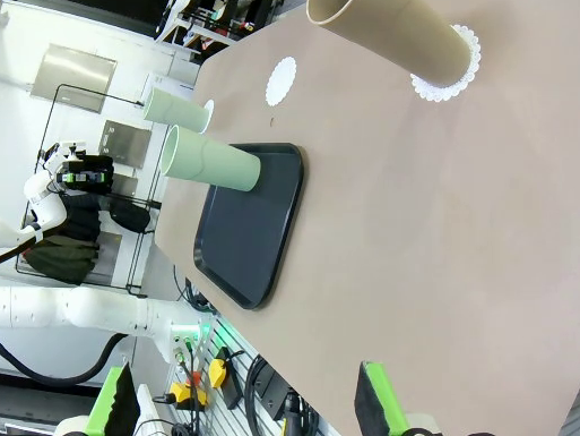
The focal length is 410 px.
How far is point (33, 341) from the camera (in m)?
4.195
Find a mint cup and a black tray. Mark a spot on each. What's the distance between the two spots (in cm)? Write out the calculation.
Mint cup: pixel (195, 157), depth ~ 63.4 cm
Black tray: pixel (242, 231), depth ~ 72.0 cm
Gap in the image plane ~ 13.5 cm
Depth gap = 72.0 - 63.4 = 8.6 cm
Straight-line distance = sqrt(gap in the image plane**2 + depth gap**2) = sqrt(13.5**2 + 8.6**2) = 16.0 cm
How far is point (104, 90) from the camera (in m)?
4.005
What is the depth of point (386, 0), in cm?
27.0
